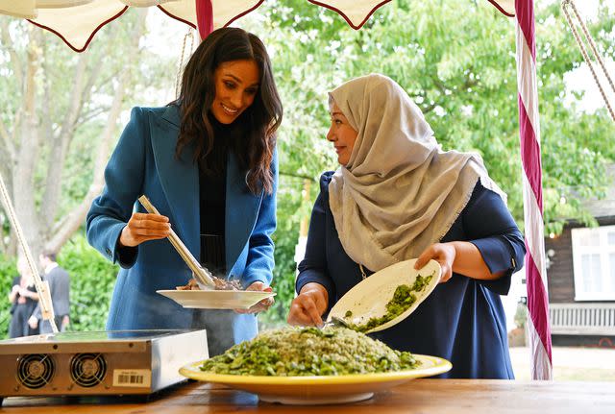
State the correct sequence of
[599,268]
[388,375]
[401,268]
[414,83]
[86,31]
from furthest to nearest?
[599,268] → [414,83] → [86,31] → [401,268] → [388,375]

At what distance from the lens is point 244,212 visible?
2121 millimetres

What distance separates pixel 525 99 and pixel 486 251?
2.92 ft

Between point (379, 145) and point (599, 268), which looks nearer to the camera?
point (379, 145)

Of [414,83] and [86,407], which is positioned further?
[414,83]

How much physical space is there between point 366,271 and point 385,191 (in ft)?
0.75

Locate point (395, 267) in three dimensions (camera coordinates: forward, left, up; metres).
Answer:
(1.80, -0.22, -0.15)

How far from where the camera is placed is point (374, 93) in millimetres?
1981

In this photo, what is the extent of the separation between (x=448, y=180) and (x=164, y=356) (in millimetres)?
928

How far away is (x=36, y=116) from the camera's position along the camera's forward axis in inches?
404

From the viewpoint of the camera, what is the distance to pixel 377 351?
1.26 metres

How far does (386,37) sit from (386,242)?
21.0 feet

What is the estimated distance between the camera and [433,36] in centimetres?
786

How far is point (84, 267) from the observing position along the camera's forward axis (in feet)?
32.6

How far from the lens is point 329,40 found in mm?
8484

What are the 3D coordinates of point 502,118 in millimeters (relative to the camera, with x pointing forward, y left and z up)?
(8070, -2194, 997)

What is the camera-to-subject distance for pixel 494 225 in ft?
6.11

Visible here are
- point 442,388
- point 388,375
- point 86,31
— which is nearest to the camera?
point 388,375

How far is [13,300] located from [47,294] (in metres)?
5.64

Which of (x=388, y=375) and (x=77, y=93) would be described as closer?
(x=388, y=375)

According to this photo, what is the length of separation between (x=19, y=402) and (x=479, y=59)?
739 centimetres

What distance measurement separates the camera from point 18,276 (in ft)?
28.1

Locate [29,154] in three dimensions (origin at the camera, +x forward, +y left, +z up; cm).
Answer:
(1039, 404, 77)
